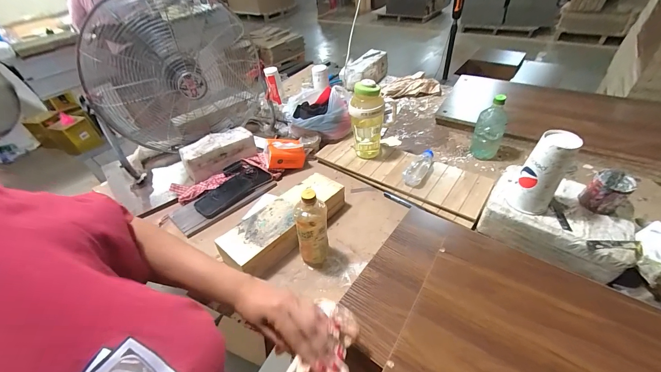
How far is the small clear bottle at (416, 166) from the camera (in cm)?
84.1
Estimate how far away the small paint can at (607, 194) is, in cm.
58.8
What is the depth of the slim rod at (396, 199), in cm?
80.7
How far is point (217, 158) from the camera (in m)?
0.89
